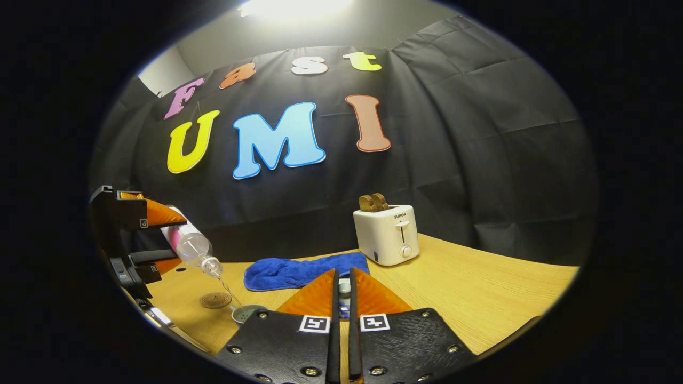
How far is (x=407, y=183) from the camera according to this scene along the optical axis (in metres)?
0.729

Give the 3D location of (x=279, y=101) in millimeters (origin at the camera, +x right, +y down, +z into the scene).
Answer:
(-308, -520, 670)

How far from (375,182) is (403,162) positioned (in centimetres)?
17.5

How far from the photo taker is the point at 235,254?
0.580 meters

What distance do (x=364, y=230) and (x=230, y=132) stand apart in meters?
0.736

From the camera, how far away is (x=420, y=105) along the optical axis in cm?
65.7

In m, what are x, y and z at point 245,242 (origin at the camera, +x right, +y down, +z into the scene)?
(-0.395, 0.215, 0.593)

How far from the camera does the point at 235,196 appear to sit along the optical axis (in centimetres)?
59.4

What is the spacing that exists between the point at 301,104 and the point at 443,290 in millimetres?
900

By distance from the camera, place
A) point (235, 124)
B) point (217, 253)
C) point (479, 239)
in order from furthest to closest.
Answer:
point (235, 124) > point (217, 253) > point (479, 239)

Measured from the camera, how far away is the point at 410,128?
71.7 centimetres

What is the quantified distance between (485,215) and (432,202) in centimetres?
25.2

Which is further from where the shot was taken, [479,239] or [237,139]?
[237,139]

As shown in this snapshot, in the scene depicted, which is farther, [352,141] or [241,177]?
[352,141]

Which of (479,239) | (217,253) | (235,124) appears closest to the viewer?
(479,239)

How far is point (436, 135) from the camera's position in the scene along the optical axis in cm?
61.4

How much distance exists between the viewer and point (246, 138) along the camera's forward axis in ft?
2.029

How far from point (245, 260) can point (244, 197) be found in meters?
0.304

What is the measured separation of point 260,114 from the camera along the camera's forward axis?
645 mm

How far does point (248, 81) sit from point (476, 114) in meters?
1.148

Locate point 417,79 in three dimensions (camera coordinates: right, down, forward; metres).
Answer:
(0.395, -0.706, 0.646)

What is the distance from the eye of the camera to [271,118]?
650 millimetres

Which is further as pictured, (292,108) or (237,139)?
(292,108)
